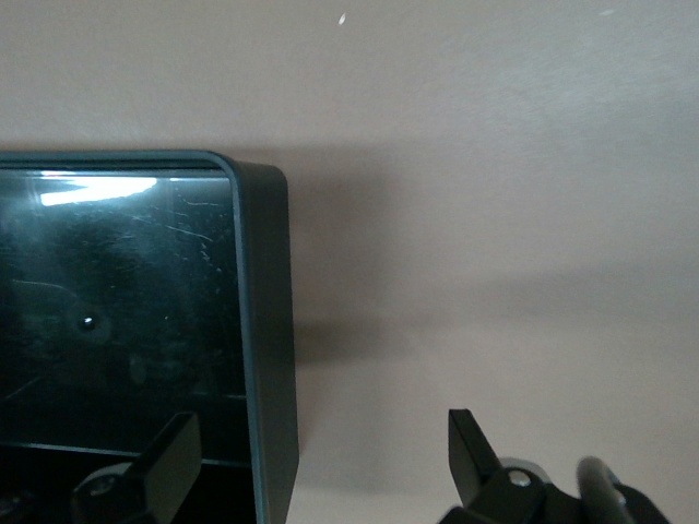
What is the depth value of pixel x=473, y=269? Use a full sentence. The camera is separated from pixel x=473, y=269 by 25.8 cm.
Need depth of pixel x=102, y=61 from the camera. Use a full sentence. Pixel x=102, y=61 sits 25.3 cm from the camera.
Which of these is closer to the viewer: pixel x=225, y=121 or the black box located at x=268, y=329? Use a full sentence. From the camera's viewpoint, the closer of pixel x=225, y=121 and the black box located at x=268, y=329 is the black box located at x=268, y=329.
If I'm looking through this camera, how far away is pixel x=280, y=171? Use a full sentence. Pixel x=280, y=171 has a depth from the camera of 25.1 cm.
